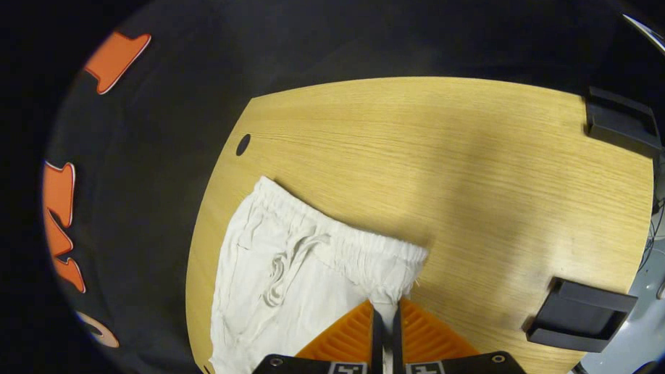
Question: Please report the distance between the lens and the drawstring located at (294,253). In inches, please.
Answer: The camera is 8.5 in from the drawstring located at (294,253).

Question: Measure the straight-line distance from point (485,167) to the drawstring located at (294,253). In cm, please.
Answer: Roughly 19.3 cm in a straight line.

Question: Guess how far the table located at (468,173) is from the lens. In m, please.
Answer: Somewhere near 0.162 m.

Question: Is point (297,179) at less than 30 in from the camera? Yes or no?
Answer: Yes

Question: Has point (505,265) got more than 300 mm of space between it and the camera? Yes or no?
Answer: No

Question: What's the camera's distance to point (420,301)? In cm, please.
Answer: 14.7 cm or so.

